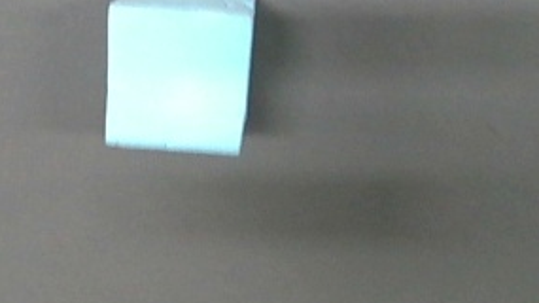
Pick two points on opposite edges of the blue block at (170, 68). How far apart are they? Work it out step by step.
Actual span ≈ 5.8 cm
Edge pixels: (109, 65), (248, 73)
Apparent span = √((248 − 109)² + (73 − 65)²) = 139 px
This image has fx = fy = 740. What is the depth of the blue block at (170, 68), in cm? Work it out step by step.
Depth = focal length × actual span / apparent span = 740 × 5.8 / 139 = 30.9 cm
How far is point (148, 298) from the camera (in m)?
0.40
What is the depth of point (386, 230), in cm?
38.2
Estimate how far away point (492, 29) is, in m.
0.35
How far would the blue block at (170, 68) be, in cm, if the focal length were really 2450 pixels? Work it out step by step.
Depth = focal length × actual span / apparent span = 2450 × 5.8 / 139 = 102.2 cm
